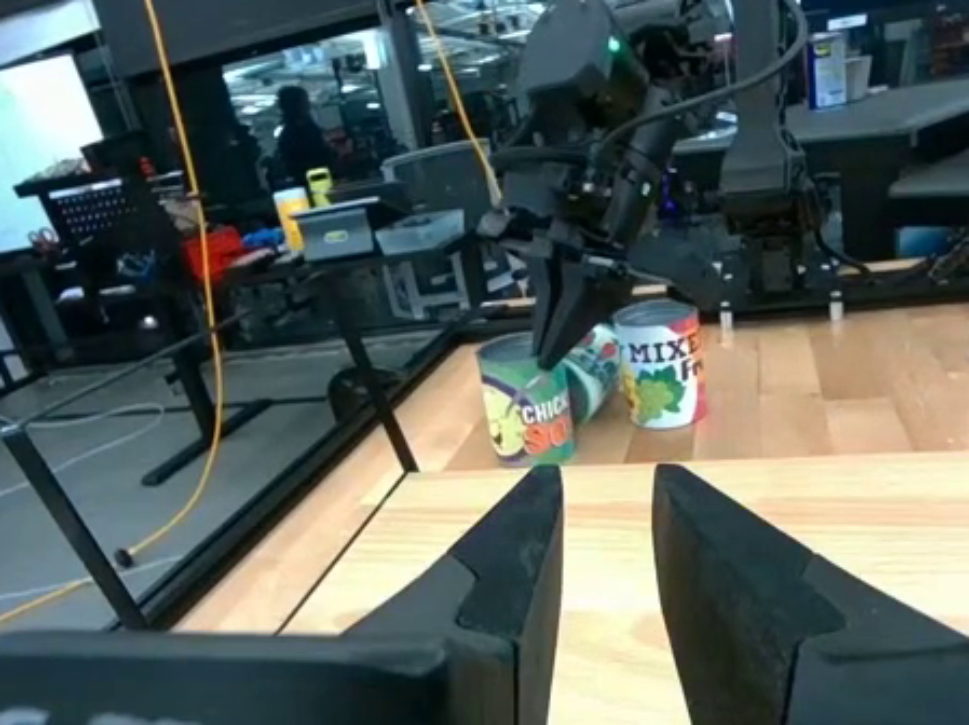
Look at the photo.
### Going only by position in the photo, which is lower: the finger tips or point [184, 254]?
The finger tips

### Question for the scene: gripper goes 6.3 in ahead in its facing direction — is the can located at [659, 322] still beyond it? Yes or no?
Yes

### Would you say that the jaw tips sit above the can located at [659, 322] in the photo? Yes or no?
No

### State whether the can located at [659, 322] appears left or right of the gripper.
Right

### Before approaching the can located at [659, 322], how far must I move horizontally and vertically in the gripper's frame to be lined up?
3.0 in right / 3.4 in down

